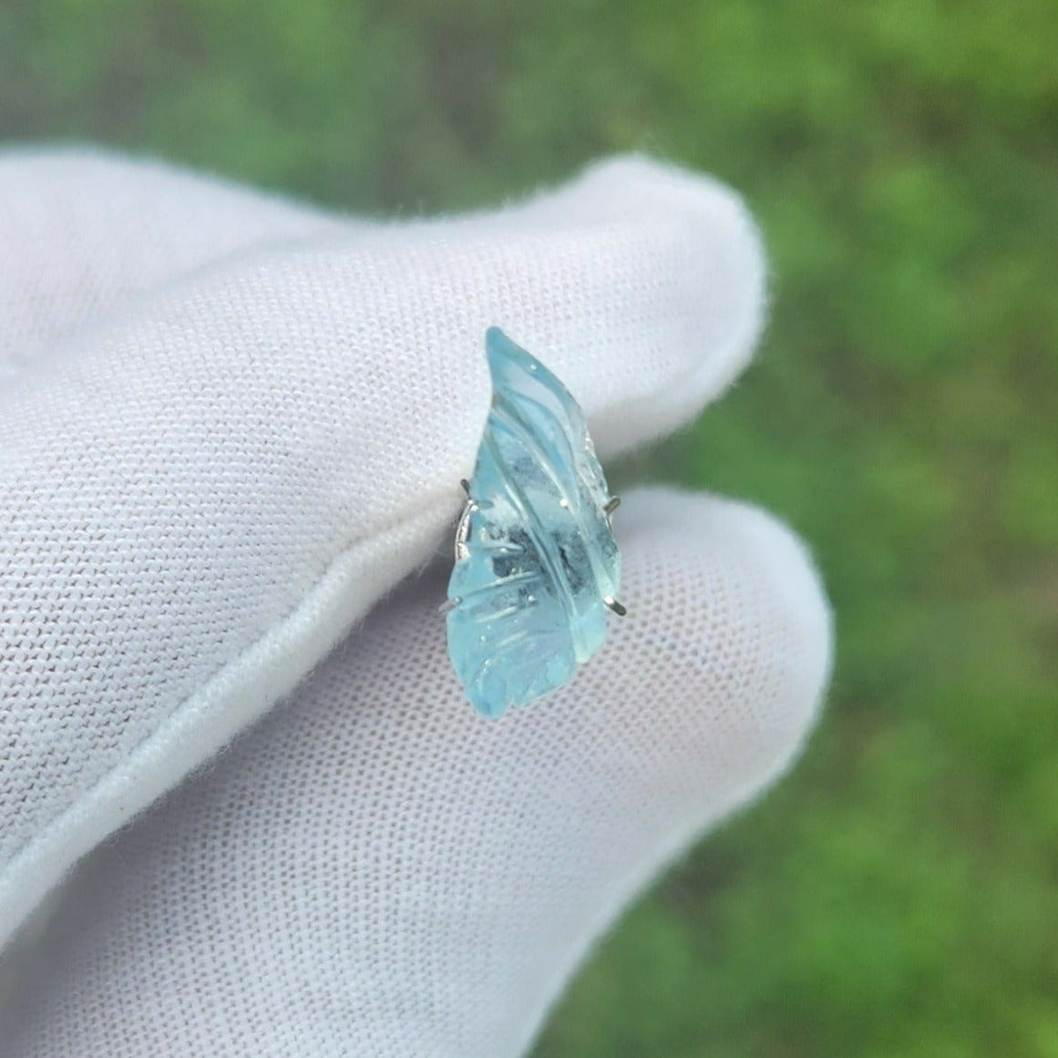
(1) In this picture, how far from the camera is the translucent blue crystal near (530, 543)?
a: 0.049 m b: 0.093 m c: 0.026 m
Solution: b: 0.093 m
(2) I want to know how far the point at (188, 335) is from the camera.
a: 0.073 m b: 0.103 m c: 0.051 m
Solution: b: 0.103 m
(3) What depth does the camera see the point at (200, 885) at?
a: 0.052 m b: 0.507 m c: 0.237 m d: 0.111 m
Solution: d: 0.111 m
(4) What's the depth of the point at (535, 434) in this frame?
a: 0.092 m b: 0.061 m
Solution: a: 0.092 m
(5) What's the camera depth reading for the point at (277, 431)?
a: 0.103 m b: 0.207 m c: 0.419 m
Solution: a: 0.103 m
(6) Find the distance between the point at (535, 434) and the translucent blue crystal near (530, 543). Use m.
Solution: 0.006 m
